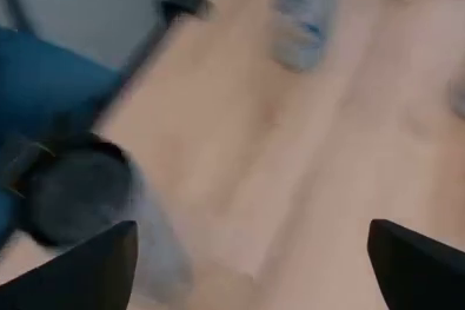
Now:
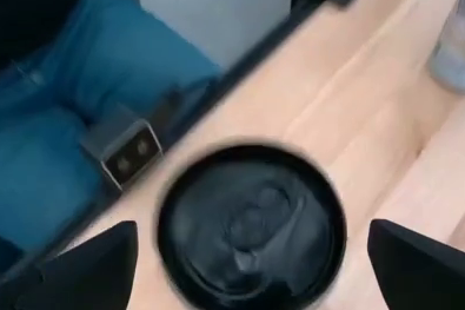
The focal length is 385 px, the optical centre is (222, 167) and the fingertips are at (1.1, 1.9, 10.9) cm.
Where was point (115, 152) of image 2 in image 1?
[21, 175]
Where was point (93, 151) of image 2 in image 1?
out of view
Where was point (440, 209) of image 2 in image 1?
[290, 164]
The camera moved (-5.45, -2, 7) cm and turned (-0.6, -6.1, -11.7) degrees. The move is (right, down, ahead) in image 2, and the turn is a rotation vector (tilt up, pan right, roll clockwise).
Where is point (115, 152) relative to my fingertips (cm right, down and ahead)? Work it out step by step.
Same point in image 1: (21, 175)
Lens distortion: small
With the camera's turn undone = (21, 175) rotated by (0.6, 6.1, 11.7) degrees = (73, 136)
Shift in x = 73 - 115 = -42 px
Pixels from centre = 73 - 222 = -149 px
Depth = (focal length × move right - pixels from centre × move ahead) / shift = (385 × (-5.45) - (-149) × 7) / (-42) = (-2098.25 - (-1043)) / (-42) = -1055.25 / (-42) = 25.1 cm
Right of the camera = (x - centre x) × depth / focal length = (115 - 222) × 25.1 / 385 = -7.0 cm
Down from the camera = (y - centre y) × depth / focal length = (152 - 167) × 25.1 / 385 = -1.0 cm
Offset = (right, down, depth) - fingertips = (-7.0, -1.0, 25.1) - (1.1, 1.9, 10.9) = (-8.1, -2.9, 14.2) cm
Between the fingers? no
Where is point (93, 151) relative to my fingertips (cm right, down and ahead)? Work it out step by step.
Same point in image 1: out of view, so can't triangulate
Estimated depth ≈ 24.8 cm
Right of the camera = (x - centre x) × depth / focal length = (93 - 222) × 24.8 / 385 = -8.3 cm
Down from the camera = (y - centre y) × depth / focal length = (151 - 167) × 24.8 / 385 = -1.0 cm
Offset = (right, down, depth) - fingertips = (-8.3, -1.0, 24.8) - (1.1, 1.9, 10.9) = (-9.4, -2.9, 13.9) cm
Between the fingers? no
